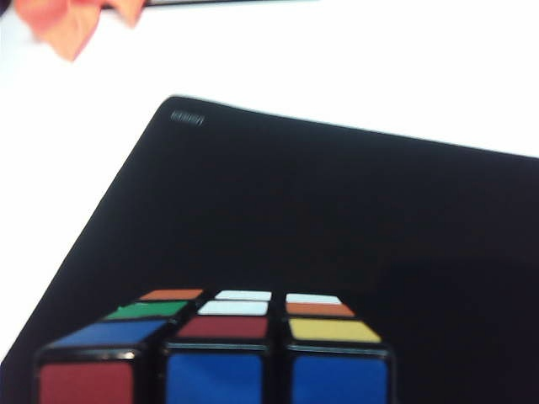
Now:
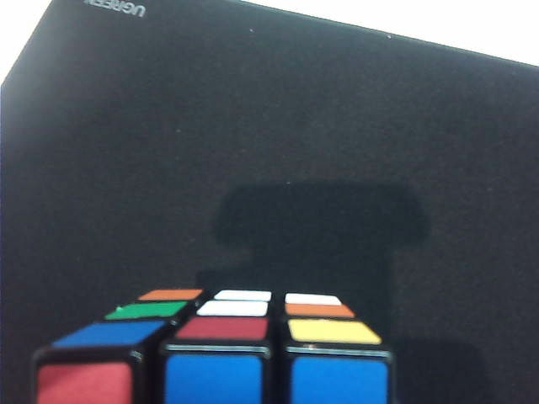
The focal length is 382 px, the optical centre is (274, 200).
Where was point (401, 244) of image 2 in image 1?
[346, 261]
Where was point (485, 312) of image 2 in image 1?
[397, 307]
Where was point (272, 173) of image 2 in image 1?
[272, 215]
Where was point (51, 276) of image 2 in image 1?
[143, 276]
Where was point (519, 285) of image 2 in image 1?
[422, 290]
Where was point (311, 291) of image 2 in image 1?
[287, 290]
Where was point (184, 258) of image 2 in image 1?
[215, 267]
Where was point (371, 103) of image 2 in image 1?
[338, 170]
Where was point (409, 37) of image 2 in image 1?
[367, 126]
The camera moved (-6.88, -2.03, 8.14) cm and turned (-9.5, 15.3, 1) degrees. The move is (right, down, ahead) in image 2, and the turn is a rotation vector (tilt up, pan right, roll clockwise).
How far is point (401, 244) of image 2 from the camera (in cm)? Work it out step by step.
Same point in image 1: (346, 261)
Lens distortion: small
With the camera's turn undone = (346, 261) rotated by (9.5, -15.3, -1) degrees = (243, 196)
Disparity in x = 243 − 401 = -158 px
Pixels from centre = 243 − 274 = -31 px
Depth = (focal length × move right − pixels from centre × move ahead) ÷ disparity = (382 × (-6.88) − (-31) × 8.14) ÷ (-158) = (-2628.16 − (-252.34)) ÷ (-158) = -2375.82 ÷ (-158) = 15.0 cm
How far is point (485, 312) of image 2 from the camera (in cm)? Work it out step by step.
Same point in image 1: (397, 307)
Lens distortion: small
With the camera's turn undone = (397, 307) rotated by (9.5, -15.3, -1) degrees = (290, 236)
Disparity in x = 290 − 485 = -195 px
Pixels from centre = 290 − 274 = 16 px
Depth = (focal length × move right − pixels from centre × move ahead) ÷ disparity = (382 × (-6.88) − 16 × 8.14) ÷ (-195) = (-2628.16 − 130.24) ÷ (-195) = -2758.4 ÷ (-195) = 14.1 cm
